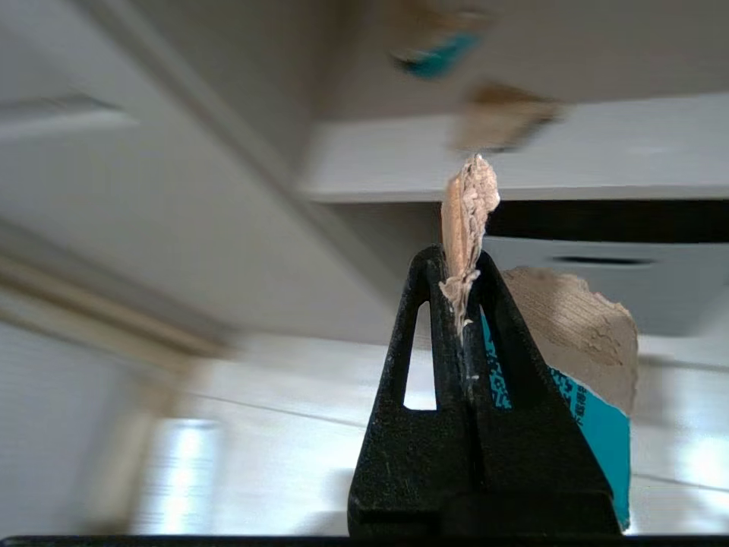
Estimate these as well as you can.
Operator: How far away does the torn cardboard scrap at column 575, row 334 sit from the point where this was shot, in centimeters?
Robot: 14.3 centimeters
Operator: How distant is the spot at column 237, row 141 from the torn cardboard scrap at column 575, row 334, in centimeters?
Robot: 25.6 centimeters
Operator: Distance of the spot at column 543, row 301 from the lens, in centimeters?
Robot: 14.7 centimeters
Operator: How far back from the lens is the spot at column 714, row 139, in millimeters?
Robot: 269 millimeters
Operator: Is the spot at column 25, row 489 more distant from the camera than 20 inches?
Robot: yes
